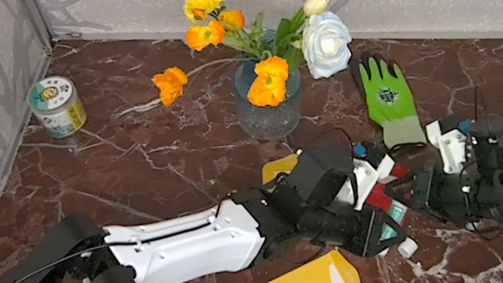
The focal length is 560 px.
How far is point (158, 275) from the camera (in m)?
0.505
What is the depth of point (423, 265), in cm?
90.9
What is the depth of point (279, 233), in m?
0.628
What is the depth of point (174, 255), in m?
0.517
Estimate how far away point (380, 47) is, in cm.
121.8
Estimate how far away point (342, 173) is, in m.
0.665
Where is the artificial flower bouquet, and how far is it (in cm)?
(316, 36), 74.5 cm
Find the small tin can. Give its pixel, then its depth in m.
(56, 101), 1.019 m
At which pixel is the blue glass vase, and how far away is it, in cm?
(257, 123), 108.3 cm
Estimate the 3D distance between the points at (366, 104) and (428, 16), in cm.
28.3
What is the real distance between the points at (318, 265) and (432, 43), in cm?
56.6
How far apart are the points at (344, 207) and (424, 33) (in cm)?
65.5
